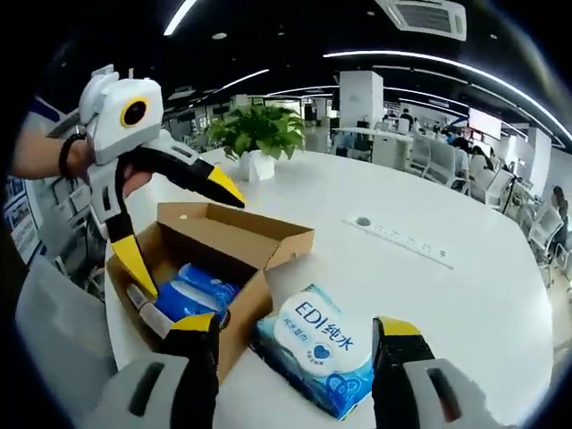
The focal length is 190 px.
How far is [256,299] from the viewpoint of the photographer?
0.672ft

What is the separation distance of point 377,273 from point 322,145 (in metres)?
5.386

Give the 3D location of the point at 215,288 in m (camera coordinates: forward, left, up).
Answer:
(0.223, 0.103, -0.075)

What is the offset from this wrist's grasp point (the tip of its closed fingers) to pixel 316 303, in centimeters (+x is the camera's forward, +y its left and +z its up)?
(6.9, -1.3, -2.5)

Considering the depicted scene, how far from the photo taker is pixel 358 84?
12.674 ft

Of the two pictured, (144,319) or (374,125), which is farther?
(374,125)

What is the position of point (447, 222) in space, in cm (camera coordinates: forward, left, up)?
(43.1, -45.4, 2.6)

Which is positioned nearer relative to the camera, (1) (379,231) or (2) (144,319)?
(2) (144,319)

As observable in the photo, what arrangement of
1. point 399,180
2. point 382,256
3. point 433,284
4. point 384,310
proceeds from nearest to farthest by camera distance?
1. point 384,310
2. point 433,284
3. point 382,256
4. point 399,180

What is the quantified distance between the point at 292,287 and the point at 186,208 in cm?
30.9

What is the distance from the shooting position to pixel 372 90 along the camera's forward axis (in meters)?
3.767

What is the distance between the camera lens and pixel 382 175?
2.453ft

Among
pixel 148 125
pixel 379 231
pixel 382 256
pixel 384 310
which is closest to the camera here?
pixel 148 125

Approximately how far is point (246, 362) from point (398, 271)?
28.9 centimetres

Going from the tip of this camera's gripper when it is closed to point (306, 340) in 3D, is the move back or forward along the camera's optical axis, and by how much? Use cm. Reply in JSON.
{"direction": "forward", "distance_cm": 3.1}

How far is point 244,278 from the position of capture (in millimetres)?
237

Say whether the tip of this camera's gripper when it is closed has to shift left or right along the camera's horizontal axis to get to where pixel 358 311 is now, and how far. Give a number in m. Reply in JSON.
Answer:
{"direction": "right", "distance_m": 0.082}

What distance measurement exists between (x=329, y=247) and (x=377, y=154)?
3018 millimetres

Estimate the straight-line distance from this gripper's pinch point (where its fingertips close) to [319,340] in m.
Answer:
0.059

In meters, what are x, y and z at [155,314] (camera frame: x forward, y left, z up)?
(0.176, 0.178, -0.107)

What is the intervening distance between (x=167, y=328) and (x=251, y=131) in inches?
23.85

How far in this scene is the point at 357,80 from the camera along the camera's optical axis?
3830 millimetres

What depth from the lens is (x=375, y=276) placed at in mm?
300

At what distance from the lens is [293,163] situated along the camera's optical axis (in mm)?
910

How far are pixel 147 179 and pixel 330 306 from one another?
25.1 cm

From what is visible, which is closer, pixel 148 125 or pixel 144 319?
pixel 148 125

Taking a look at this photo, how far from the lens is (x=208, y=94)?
181.67 inches
